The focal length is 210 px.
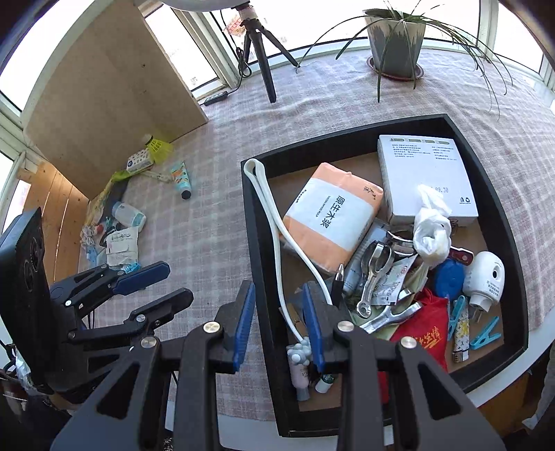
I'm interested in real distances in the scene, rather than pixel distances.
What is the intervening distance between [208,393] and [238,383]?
0.750 ft

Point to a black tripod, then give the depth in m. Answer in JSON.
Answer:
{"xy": [259, 52], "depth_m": 0.283}

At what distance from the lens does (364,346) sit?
0.06 metres

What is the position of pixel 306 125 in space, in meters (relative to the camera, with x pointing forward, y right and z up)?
(0.312, 0.046, 0.171)

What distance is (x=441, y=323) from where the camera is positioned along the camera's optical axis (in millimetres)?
142

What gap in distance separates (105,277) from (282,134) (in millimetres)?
313

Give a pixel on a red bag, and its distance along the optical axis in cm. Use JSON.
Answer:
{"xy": [423, 333], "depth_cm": 14.3}

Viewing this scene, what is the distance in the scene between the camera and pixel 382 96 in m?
0.29

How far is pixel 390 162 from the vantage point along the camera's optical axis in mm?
212

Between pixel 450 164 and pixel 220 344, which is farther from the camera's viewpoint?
pixel 450 164

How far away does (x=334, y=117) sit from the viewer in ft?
0.99

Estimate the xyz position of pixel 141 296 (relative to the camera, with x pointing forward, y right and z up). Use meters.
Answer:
(0.307, -0.241, -0.114)

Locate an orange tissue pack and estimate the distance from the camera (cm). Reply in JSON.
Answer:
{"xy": [329, 214], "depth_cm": 20.3}

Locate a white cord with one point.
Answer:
[274,214]

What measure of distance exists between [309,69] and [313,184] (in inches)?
13.51

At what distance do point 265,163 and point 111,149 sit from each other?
1.455 ft

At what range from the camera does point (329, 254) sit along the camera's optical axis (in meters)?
0.19

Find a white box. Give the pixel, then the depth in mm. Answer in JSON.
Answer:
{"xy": [426, 173], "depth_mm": 194}

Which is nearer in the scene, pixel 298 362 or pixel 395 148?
pixel 298 362

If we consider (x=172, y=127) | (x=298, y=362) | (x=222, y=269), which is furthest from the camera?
(x=172, y=127)

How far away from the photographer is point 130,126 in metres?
0.36

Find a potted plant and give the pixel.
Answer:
(394, 35)

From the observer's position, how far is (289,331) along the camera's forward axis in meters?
0.22
